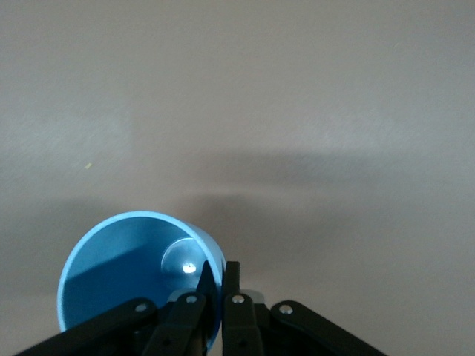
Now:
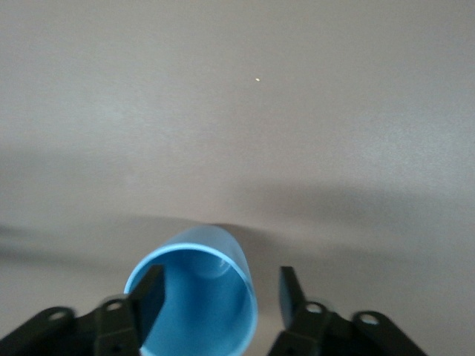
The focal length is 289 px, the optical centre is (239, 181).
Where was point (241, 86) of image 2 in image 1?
[70, 177]
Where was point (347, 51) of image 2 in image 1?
[179, 129]
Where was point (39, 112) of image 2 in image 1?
out of view
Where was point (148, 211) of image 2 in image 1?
out of view
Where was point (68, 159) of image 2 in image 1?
out of view
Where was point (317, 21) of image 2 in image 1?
[142, 102]
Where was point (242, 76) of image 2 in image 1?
[69, 166]
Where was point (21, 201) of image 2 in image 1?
out of view
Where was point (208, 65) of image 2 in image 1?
[26, 159]
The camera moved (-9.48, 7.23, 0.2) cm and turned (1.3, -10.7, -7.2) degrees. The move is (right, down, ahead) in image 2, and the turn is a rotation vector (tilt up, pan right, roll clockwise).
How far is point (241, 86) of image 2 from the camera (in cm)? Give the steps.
Same point in image 1: (70, 177)
Lens distortion: small
Without the rotation = (70, 177) rotated by (-1.3, 10.7, 7.2) degrees = (137, 167)
Disparity in x = 137 − 241 = -104 px
Pixels from centre = 137 − 239 = -102 px
Depth = (focal length × move right − pixels from centre × move ahead) / disparity = (289 × (-9.48) − (-102) × 0.2) / (-104) = (-2739.72 − (-20.4)) / (-104) = -2719.32 / (-104) = 26.1 cm
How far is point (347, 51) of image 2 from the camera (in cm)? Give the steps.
Same point in image 1: (179, 129)
Lens distortion: small
Without the rotation = (179, 129) rotated by (-1.3, 10.7, 7.2) degrees = (240, 133)
Disparity in x = 240 − 347 = -107 px
Pixels from centre = 240 − 239 = 1 px
Depth = (focal length × move right − pixels from centre × move ahead) / disparity = (289 × (-9.48) − 1 × 0.2) / (-107) = (-2739.72 − 0.2) / (-107) = -2739.92 / (-107) = 25.6 cm
